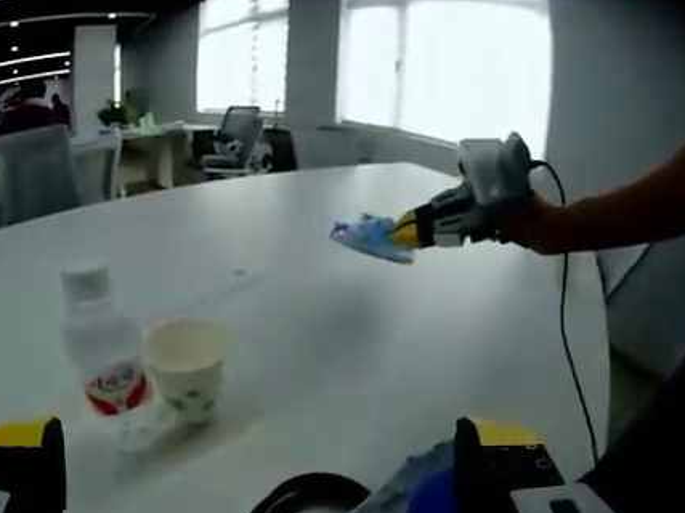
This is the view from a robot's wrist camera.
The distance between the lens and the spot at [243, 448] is 0.26 m.
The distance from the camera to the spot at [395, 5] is 2.17 m.
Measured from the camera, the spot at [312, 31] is 2.69 m away.
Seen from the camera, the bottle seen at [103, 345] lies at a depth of 0.18 m.
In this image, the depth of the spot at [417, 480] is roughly 0.22 m.
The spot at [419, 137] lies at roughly 2.49 m from the camera.
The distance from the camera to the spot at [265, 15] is 2.96 m.
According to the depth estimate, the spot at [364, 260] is 0.60 m from the camera.
